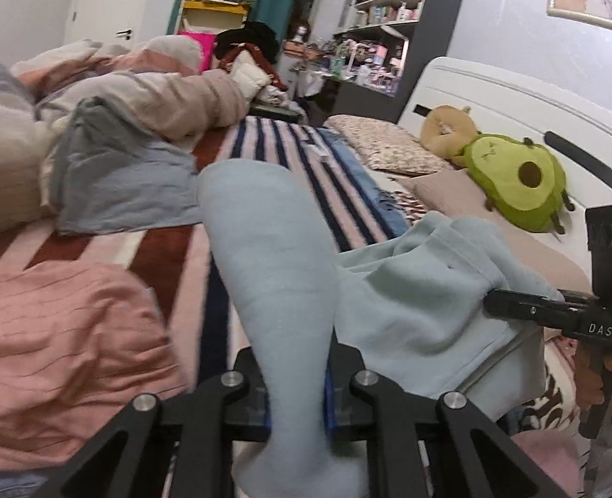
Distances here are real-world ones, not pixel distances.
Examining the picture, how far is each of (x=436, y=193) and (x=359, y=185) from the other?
23.3 centimetres

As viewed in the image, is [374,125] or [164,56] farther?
[374,125]

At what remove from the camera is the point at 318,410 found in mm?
80

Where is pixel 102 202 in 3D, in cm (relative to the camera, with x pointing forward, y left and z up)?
(36.4, 31.5, 7.1)

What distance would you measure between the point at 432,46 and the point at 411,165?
991 mm

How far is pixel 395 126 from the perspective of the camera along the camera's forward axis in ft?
4.72

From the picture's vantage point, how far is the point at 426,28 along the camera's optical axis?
1200 millimetres

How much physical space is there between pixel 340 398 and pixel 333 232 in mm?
481

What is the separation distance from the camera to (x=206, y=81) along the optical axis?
2.299ft

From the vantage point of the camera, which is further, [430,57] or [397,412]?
[430,57]

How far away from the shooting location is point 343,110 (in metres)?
1.45

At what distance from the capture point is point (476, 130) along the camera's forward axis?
97.5 cm

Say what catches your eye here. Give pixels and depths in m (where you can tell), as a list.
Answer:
- pink garment [41, 345]
- rumpled duvet [1, 157]
- white headboard [537, 118]
- light blue pants [419, 298]
- avocado plush [518, 179]: 0.670 m

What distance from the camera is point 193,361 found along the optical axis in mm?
252

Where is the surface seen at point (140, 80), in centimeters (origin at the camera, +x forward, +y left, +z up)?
(50.4, 38.0, 39.0)

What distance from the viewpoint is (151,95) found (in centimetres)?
53.4

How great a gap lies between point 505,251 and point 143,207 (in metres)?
0.48

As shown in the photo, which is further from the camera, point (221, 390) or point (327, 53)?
point (327, 53)
